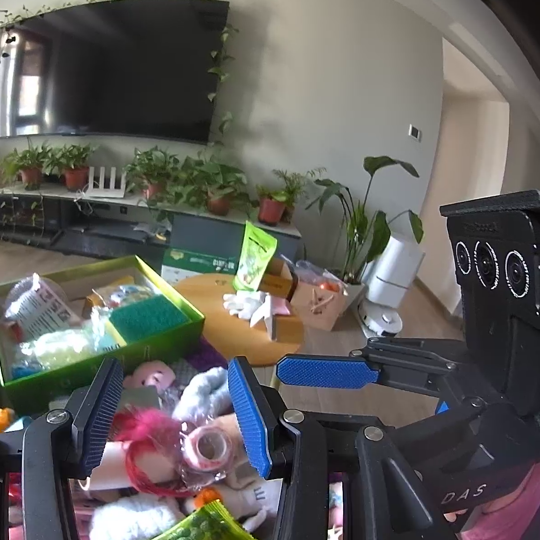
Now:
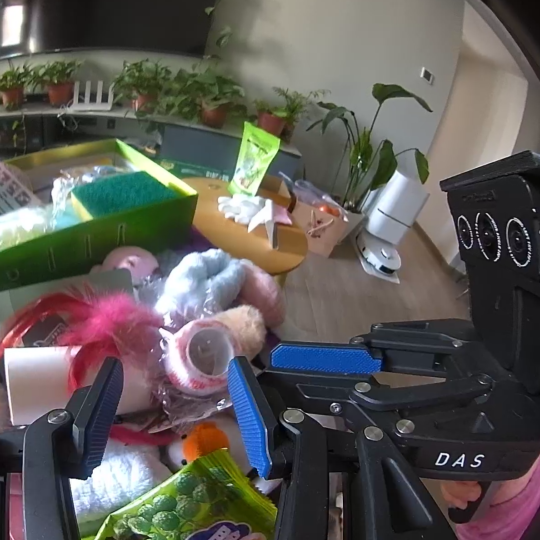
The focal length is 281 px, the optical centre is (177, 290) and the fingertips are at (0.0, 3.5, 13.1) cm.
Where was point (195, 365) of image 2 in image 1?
[202, 454]
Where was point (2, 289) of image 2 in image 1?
[60, 394]
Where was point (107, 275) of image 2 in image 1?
[141, 392]
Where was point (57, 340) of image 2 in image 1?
[112, 438]
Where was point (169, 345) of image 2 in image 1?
[185, 441]
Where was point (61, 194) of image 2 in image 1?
[100, 321]
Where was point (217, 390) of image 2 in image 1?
[216, 468]
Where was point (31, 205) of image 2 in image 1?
[72, 322]
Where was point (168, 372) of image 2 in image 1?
[185, 458]
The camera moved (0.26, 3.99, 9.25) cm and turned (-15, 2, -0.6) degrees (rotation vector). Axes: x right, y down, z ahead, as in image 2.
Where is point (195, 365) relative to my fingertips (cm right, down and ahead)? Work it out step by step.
In image 1: (202, 454)
Lens distortion: too large to triangulate
Depth ≈ 13.9 cm
Right of the camera = (x - centre x) · depth / focal length = (195 - 177) · 13.9 / 281 = 0.9 cm
Down from the camera = (y - centre y) · depth / focal length = (365 - 290) · 13.9 / 281 = 3.7 cm
From the fingertips = (right, down, depth) - fingertips = (0.9, 3.7, 13.9) - (0.0, 3.5, 13.1) = (0.9, 0.2, 0.8) cm
Between the fingers? maybe
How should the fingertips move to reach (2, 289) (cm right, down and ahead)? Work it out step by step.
In image 1: (60, 394)
Lens distortion: too large to triangulate
Depth ≈ 20.8 cm
Right of the camera ≈ -15.0 cm
Down from the camera ≈ -0.1 cm
From the fingertips = (right, down, depth) - fingertips = (-15.0, -0.1, 20.8) - (0.0, 3.5, 13.1) = (-15.0, -3.6, 7.7) cm
Between the fingers? no
